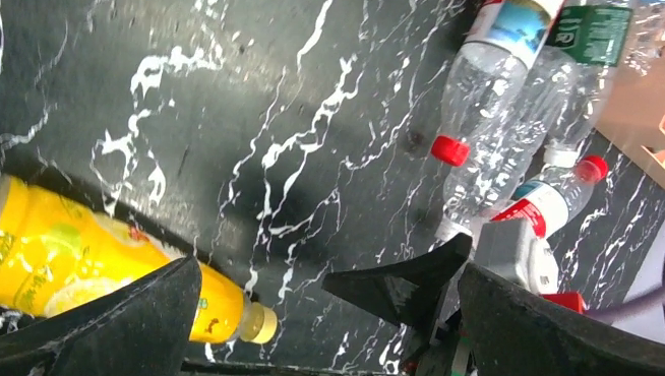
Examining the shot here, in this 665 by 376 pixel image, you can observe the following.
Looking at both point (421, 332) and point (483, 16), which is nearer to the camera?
point (421, 332)

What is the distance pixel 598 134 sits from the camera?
57.9cm

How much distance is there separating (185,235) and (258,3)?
0.18 m

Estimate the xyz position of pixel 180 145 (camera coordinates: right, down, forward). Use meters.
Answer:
(-0.108, -0.030, 0.313)

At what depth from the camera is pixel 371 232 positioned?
425 millimetres

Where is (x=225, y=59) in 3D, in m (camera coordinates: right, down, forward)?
(-0.075, -0.090, 0.313)

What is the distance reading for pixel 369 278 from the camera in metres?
0.33

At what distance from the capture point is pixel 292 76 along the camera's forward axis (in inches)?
13.46

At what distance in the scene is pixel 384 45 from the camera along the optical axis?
0.38m

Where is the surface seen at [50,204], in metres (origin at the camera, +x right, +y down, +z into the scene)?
(-0.153, 0.009, 0.237)

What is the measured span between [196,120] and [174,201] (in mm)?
61

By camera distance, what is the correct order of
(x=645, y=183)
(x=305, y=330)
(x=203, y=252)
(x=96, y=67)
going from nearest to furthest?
(x=96, y=67), (x=203, y=252), (x=305, y=330), (x=645, y=183)

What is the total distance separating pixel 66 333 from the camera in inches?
3.14

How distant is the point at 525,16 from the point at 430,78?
0.09m

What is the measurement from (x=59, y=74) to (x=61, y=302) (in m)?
0.14

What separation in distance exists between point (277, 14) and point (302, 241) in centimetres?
18.5

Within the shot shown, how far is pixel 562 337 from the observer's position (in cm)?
7.7

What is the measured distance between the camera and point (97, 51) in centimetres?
27.2

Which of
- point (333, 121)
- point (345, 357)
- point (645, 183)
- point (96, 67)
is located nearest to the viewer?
point (96, 67)

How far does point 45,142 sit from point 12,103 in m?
0.03

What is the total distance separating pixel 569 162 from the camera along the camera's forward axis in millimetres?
489

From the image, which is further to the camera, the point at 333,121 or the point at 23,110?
the point at 333,121
